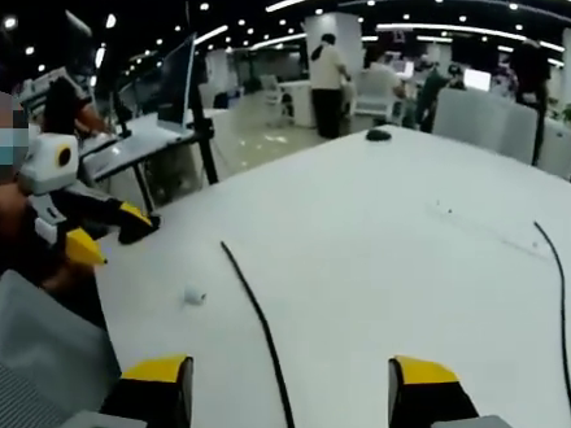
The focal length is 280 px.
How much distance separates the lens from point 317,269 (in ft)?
1.284

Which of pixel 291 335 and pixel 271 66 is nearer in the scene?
pixel 291 335

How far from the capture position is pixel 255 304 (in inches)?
13.40

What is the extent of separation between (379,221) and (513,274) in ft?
0.868

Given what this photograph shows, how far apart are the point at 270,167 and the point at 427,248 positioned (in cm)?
50.0

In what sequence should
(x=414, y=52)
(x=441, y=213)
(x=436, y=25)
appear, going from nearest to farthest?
(x=441, y=213)
(x=414, y=52)
(x=436, y=25)

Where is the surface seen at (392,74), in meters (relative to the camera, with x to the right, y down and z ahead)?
(1.246, -1.636, 2.738)

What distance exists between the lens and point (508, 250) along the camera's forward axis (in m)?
0.362

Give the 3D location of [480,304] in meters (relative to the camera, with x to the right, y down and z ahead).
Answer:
(0.262, 0.116, 0.285)

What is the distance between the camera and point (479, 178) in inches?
24.45

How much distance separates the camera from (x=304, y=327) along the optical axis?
0.992 feet

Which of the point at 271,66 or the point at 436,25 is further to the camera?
the point at 271,66

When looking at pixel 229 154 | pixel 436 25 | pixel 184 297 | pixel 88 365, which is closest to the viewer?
pixel 88 365

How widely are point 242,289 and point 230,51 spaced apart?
637.3cm

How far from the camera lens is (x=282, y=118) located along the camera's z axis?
4854mm

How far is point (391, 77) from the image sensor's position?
108.45 inches

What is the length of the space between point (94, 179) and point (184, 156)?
71.87 inches

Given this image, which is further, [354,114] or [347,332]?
[354,114]

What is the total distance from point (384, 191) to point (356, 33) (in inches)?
253.55

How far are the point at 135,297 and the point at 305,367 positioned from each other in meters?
0.276

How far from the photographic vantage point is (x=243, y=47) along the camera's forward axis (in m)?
5.412

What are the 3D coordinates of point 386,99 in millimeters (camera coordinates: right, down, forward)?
(1181, -1359, 2884)

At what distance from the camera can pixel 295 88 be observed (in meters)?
4.207
